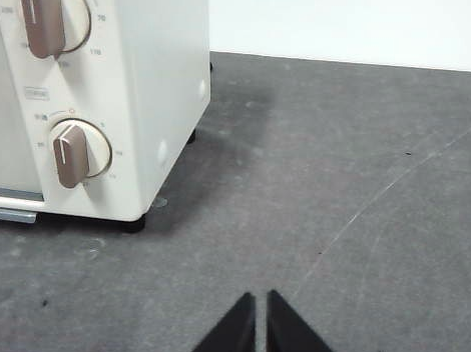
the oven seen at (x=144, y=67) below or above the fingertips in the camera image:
above
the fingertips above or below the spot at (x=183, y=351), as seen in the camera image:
above
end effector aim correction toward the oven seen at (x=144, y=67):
7 cm left and 5 cm up
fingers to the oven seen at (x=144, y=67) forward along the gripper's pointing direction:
16 cm
